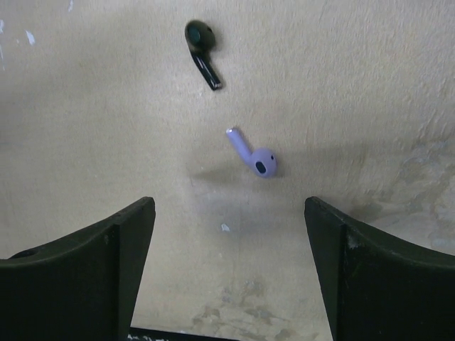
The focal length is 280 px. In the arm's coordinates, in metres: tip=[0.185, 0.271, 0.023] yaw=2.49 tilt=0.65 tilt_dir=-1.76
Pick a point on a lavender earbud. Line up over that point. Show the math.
Lavender earbud: at (261, 160)
Going straight down, the gripper lands at: (238, 193)
Gap right in the picture: about 0.014 m
Gap up in the picture: about 0.022 m
Picture right, in the arm's axes = (cos(yaw), sin(yaw)) = (cos(2.49), sin(2.49)) = (-0.795, 0.606)
Picture up, in the arm's axes = (-sin(yaw), cos(yaw)) = (-0.606, -0.795)
Move = gap right * picture right + gap up * picture up = 0.014 * (-0.795, 0.606) + 0.022 * (-0.606, -0.795) = (-0.024, -0.009) m
Goal = tip + move = (0.185, 0.271) + (-0.024, -0.009) = (0.161, 0.262) m
Length of the move = sqrt((-0.024)^2 + (-0.009)^2) = 0.026 m
Lined up before the move (within 0.02 m)? 0.026 >= 0.02, so no
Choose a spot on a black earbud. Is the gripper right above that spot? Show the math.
Black earbud: at (200, 35)
Going straight down, the gripper lands at: (238, 193)
Gap right in the picture: about -0.012 m
Gap up in the picture: about 0.082 m
Picture right, in the arm's axes = (cos(yaw), sin(yaw)) = (cos(2.49), sin(2.49)) = (-0.795, 0.606)
Picture up, in the arm's axes = (-sin(yaw), cos(yaw)) = (-0.606, -0.795)
Move = gap right * picture right + gap up * picture up = -0.012 * (-0.795, 0.606) + 0.082 * (-0.606, -0.795) = (-0.040, -0.072) m
Goal = tip + move = (0.185, 0.271) + (-0.040, -0.072) = (0.145, 0.199) m
Length of the move = sqrt((-0.040)^2 + (-0.072)^2) = 0.082 m
Lined up (within 0.02 m)? 0.082 >= 0.02, so no
